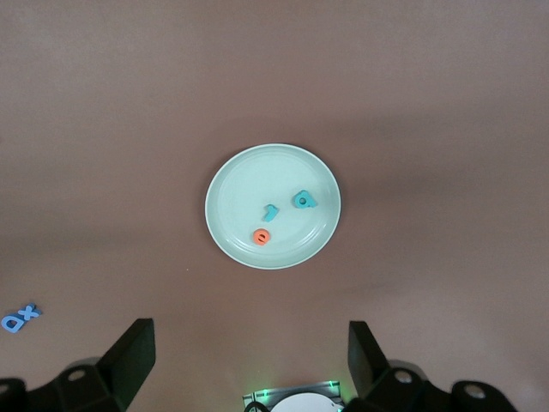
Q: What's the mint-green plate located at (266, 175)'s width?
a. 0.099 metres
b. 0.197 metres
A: b. 0.197 metres
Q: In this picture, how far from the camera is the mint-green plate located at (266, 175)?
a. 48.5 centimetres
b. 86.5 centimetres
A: a. 48.5 centimetres
